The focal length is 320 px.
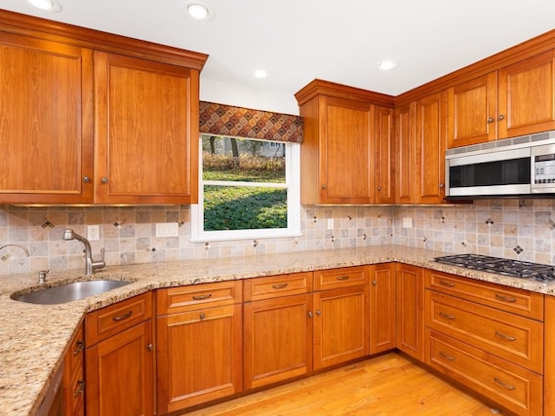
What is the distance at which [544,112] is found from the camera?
1.90 m

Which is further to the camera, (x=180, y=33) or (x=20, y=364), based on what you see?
(x=180, y=33)

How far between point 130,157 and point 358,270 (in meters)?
1.86

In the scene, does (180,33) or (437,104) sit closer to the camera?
(180,33)

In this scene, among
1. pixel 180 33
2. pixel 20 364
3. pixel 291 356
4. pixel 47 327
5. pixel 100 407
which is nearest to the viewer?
pixel 20 364

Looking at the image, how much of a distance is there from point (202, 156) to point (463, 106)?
2.12 m

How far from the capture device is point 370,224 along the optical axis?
333 centimetres

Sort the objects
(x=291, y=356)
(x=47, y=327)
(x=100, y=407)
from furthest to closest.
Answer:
(x=291, y=356) > (x=100, y=407) > (x=47, y=327)

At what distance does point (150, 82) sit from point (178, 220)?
1022 millimetres

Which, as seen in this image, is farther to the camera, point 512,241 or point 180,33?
point 512,241

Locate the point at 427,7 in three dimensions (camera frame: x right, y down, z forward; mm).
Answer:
(780, -1041, 1609)

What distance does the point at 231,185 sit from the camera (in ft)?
9.15

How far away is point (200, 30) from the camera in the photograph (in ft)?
6.19

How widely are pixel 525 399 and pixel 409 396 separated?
2.26 feet

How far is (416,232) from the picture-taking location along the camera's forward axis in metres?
3.24

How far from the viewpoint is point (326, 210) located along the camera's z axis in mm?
3114

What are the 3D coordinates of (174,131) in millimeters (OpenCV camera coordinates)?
(-688, -515, 2144)

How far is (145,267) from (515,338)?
2.43 meters

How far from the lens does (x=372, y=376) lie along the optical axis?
8.03ft

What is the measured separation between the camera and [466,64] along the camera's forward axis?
2.29 meters

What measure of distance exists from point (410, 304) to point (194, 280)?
5.77ft

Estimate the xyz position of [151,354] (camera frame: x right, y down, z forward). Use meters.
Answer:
(-0.74, 0.86, 1.90)

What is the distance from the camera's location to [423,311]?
2.45m
